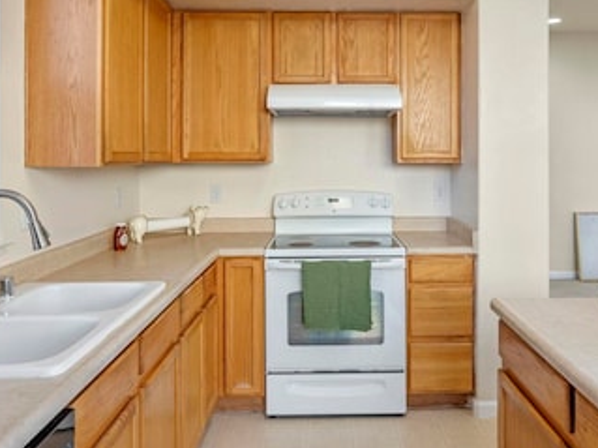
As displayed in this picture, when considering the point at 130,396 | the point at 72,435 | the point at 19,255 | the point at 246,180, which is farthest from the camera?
the point at 246,180

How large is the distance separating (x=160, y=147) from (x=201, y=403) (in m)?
1.32

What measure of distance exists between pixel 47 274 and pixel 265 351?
1172 mm

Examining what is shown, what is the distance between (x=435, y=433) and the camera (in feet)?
9.15

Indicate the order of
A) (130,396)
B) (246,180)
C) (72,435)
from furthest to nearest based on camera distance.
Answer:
1. (246,180)
2. (130,396)
3. (72,435)

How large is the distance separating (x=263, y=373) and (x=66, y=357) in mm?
1758

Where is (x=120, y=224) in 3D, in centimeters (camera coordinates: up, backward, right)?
(2, -314, -100)

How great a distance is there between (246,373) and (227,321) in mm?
296

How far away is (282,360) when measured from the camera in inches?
116

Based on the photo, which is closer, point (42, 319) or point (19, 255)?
point (42, 319)

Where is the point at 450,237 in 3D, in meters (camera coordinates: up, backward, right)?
(-0.07, -3.22, 0.93)

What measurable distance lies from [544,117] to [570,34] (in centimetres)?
344

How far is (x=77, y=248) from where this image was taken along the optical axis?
102 inches

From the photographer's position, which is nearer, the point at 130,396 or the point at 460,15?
the point at 130,396

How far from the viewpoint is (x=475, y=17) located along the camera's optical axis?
2701 mm

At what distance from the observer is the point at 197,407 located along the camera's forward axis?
2.57m

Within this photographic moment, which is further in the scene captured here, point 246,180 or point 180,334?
point 246,180

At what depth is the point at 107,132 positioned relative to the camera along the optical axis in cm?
223

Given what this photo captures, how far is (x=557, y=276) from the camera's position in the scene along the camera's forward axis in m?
5.62

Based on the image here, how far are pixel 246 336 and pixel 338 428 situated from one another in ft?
2.18

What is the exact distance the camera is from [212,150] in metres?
3.22

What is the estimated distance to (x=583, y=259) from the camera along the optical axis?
5.47 metres

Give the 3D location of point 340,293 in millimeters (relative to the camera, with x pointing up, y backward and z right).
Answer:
(-343, -2801, 222)
